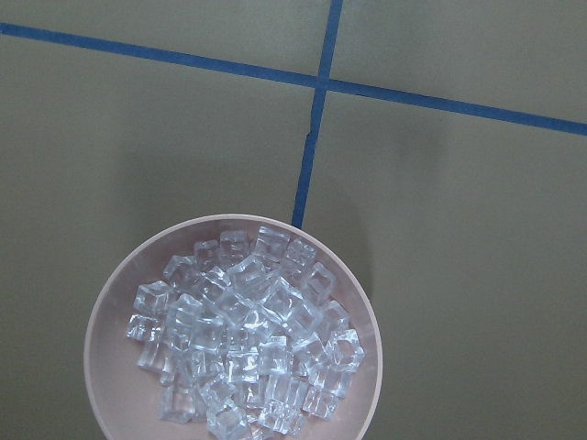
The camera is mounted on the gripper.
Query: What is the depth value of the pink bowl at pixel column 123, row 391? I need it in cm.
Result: 31.9
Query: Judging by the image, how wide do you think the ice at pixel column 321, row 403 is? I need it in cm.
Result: 2.4
